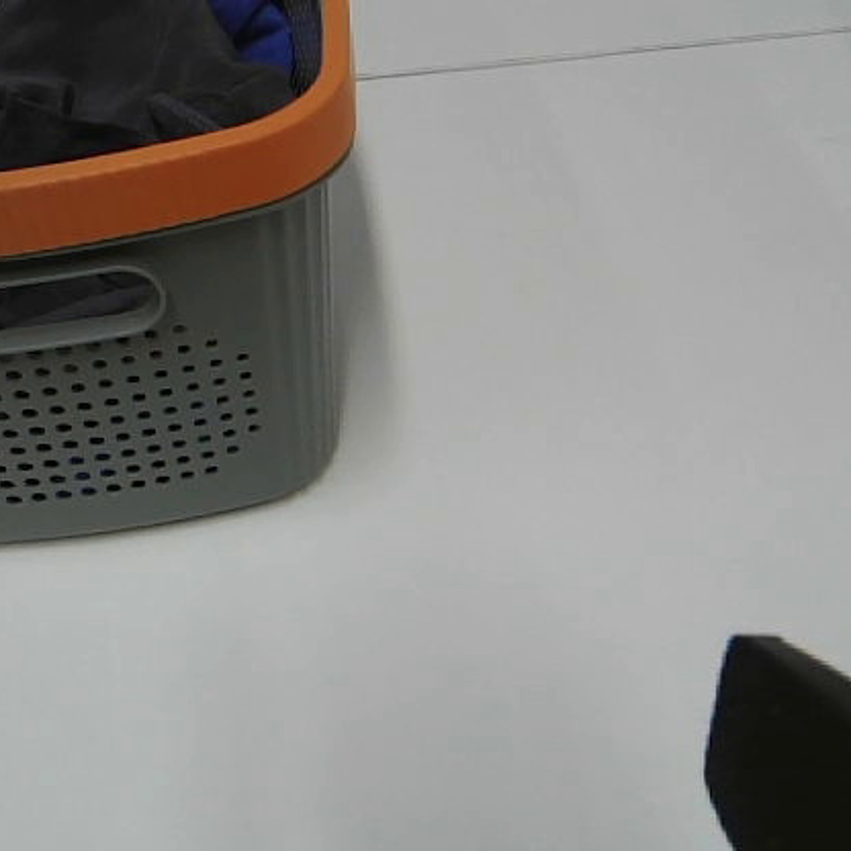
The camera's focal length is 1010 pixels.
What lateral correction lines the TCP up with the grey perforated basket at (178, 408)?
Maybe 48 millimetres to the left.
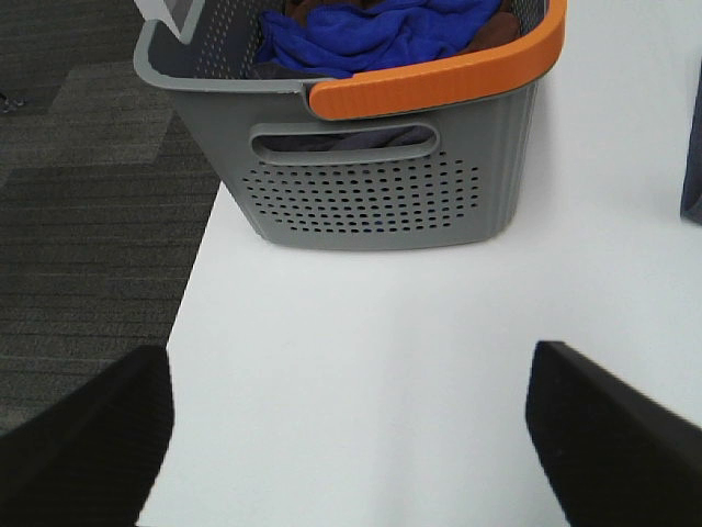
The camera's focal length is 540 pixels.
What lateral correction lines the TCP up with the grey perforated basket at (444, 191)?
Maybe 72 millimetres to the right.
